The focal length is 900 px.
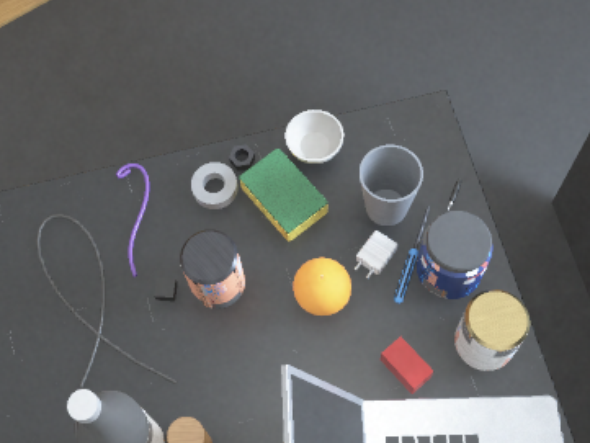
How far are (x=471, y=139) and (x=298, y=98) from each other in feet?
1.272

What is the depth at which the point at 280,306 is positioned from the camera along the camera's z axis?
122.3cm

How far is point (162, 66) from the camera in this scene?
2.082m

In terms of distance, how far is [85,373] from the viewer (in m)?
1.191

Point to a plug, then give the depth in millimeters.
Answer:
(376, 254), 1224 millimeters

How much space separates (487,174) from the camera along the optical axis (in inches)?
76.69

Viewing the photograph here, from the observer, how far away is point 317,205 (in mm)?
1236

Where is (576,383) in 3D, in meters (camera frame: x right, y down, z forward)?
(0.525, 0.302, 1.779)

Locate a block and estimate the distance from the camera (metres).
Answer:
(406, 365), 1.152 metres

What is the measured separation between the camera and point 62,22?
7.028 feet

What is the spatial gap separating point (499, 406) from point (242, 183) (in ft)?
1.439

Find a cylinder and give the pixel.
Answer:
[188,440]

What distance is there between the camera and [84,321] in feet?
3.997

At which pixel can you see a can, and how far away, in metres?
(491, 329), 1.090 metres

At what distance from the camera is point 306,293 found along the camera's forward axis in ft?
3.823

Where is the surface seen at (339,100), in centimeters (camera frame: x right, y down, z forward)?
(9.9, -27.1, 202.9)
